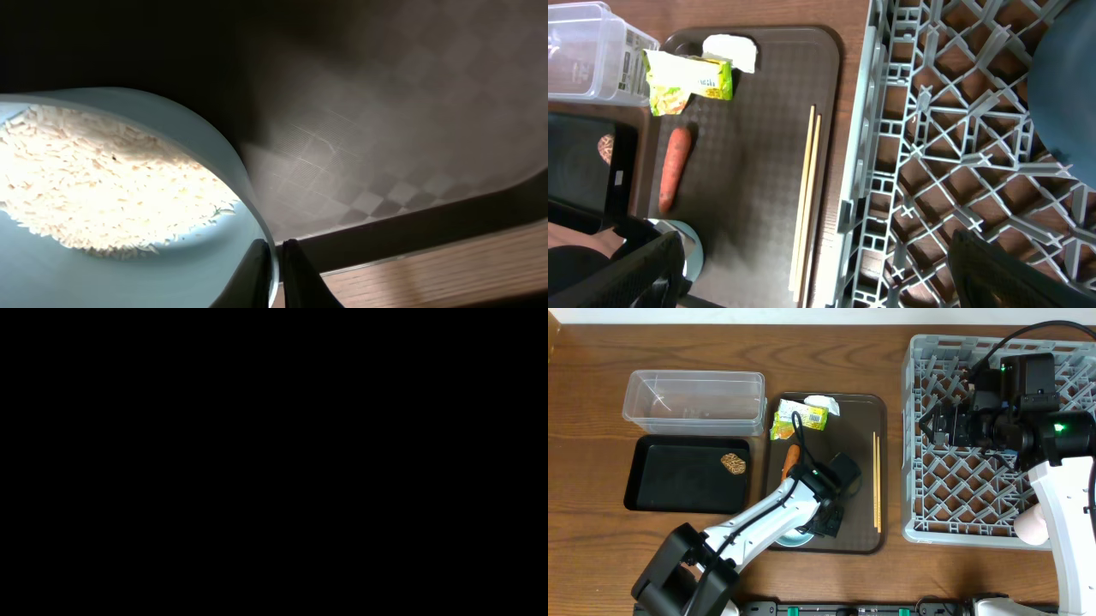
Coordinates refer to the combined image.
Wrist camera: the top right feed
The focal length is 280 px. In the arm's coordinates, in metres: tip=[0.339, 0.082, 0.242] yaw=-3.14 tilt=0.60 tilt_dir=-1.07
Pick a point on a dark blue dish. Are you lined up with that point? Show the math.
Dark blue dish: pixel (1066, 85)
Spot straight below the gripper: (884, 200)
Offset right in the image ≈ 0.144 m
Offset up in the image ≈ 0.097 m
Image right, in the arm's axes = (cos(yaw), sin(yaw)) = (cos(-3.14), sin(-3.14)) = (-1.000, -0.002)
Image up, in the arm's axes = (-sin(yaw), cos(yaw)) = (0.002, -1.000)
Move = offset right * image right + offset up * image up = 0.144 * (-1.000, -0.002) + 0.097 * (0.002, -1.000) = (-0.144, -0.097) m
Target = tip + move = (0.339, 0.082) + (-0.144, -0.097) = (0.195, -0.015) m
Distance to move = sqrt((-0.144)^2 + (-0.097)^2) = 0.174 m
Lined up (within 0.02 m)? 0.174 >= 0.02, so no
